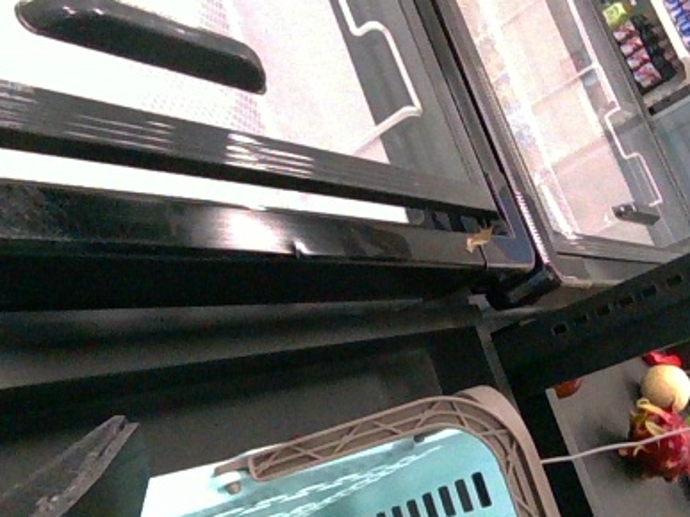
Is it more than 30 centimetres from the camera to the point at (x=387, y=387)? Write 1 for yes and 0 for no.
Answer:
1
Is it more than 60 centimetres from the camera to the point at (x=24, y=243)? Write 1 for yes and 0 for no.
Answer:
0
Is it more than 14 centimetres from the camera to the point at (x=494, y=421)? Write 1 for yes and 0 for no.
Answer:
1
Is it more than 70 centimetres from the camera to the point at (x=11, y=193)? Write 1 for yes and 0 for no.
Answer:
0
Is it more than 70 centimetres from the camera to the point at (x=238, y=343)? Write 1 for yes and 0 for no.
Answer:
0
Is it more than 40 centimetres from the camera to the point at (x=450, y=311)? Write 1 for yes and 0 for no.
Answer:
1
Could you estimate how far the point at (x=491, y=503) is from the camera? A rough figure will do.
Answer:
approx. 49 centimetres
